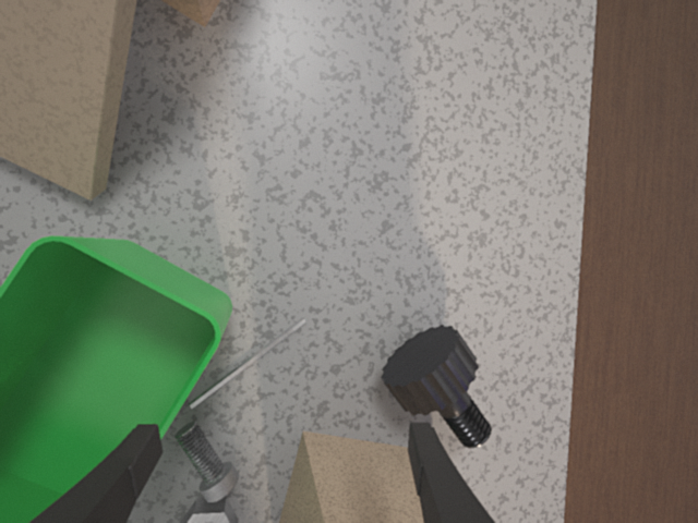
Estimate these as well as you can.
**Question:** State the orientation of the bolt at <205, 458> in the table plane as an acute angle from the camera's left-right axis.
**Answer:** 61 degrees.

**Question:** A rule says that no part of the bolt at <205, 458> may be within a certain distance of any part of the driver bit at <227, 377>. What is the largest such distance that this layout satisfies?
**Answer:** 6 millimeters.

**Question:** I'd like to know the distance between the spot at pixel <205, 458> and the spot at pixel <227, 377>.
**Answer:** 39 millimeters.

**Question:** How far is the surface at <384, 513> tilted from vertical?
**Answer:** 0 degrees.

